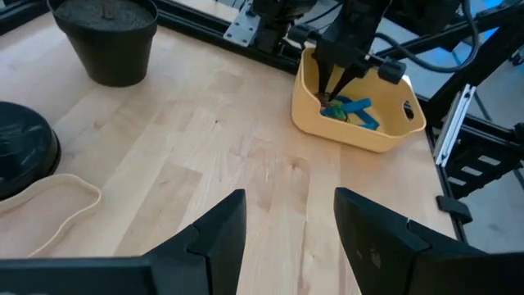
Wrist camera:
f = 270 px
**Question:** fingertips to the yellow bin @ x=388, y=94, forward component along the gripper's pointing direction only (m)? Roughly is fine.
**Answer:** Approx. 0.39 m

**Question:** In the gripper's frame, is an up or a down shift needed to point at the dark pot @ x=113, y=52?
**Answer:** Up

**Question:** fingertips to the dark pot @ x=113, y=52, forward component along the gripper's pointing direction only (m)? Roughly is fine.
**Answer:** Approx. 0.25 m

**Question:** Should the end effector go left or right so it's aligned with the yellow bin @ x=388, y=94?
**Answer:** Right

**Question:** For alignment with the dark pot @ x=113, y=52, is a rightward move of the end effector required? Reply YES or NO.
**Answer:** NO

